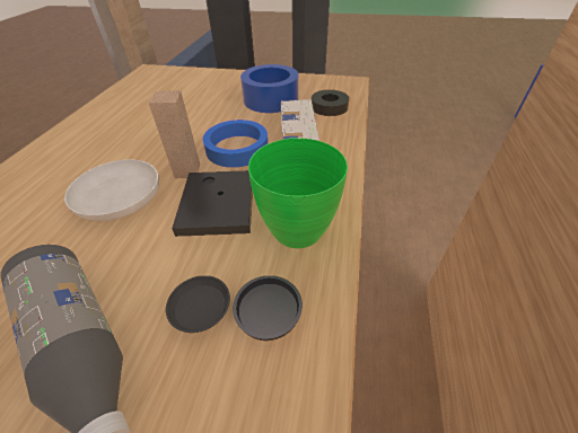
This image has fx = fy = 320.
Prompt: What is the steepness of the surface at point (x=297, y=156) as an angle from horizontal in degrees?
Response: 86°

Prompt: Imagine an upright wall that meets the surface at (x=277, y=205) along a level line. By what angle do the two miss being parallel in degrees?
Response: 3°

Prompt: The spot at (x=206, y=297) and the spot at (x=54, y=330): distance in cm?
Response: 12 cm

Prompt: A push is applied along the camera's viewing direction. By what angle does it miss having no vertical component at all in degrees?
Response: 45°

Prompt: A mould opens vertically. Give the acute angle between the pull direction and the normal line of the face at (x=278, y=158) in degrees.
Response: 86°

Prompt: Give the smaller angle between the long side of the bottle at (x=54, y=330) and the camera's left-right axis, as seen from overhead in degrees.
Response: 49°

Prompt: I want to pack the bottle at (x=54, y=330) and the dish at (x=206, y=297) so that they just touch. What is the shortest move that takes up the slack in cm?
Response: 4 cm

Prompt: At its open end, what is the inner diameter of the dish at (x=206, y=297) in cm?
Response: 6 cm

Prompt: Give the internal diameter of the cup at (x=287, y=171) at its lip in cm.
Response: 9 cm

